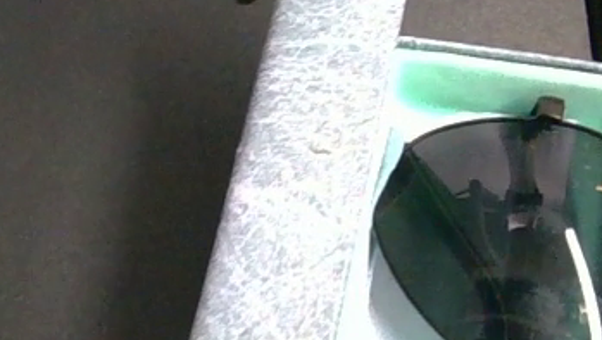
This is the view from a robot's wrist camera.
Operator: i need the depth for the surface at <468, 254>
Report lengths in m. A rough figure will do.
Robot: 0.16 metres
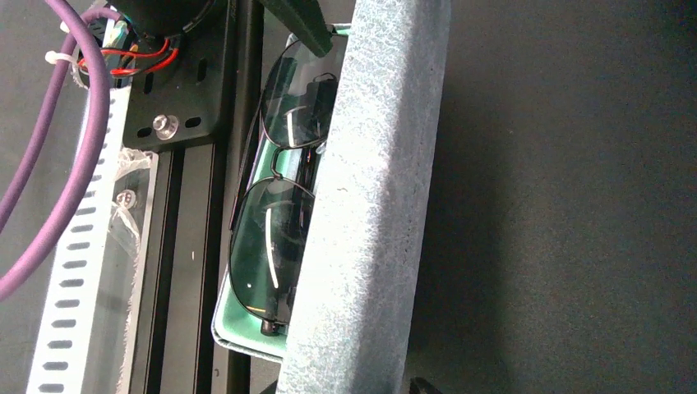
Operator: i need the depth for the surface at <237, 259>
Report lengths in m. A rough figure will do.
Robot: 0.15 metres
